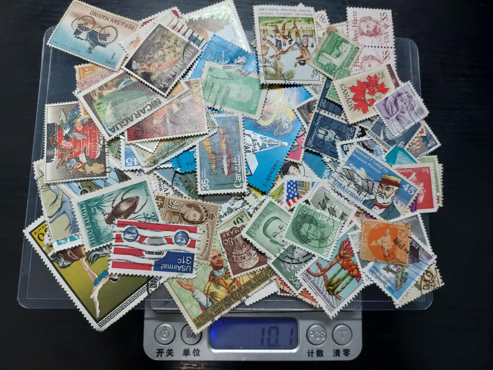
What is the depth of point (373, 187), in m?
0.165
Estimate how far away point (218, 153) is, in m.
0.167
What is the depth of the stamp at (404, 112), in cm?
17.9
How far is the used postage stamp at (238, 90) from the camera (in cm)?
17.2
